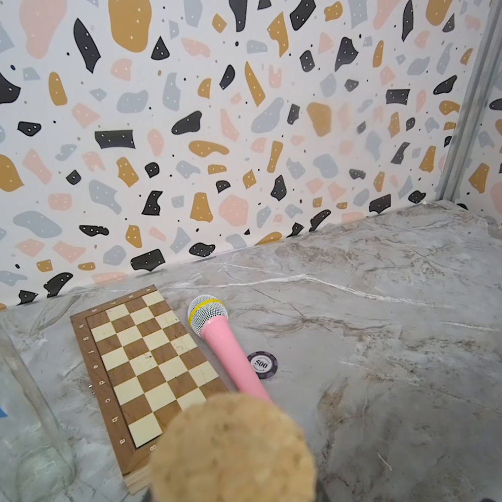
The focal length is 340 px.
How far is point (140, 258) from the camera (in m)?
0.589
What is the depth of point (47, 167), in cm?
47.2
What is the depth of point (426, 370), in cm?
39.7
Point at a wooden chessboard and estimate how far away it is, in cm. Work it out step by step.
Pixel: (150, 371)
Opposite edges: (99, 404), (210, 365)
Size in the image = sqrt((210 - 99)**2 + (404 - 365)**2) = 118 px
Actual size ~ 12.0 cm
Depth = focal length * actual size / size in the image = 340 * 12.0 / 118 = 34.6 cm
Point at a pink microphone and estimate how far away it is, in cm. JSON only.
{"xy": [208, 312], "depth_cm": 42.1}
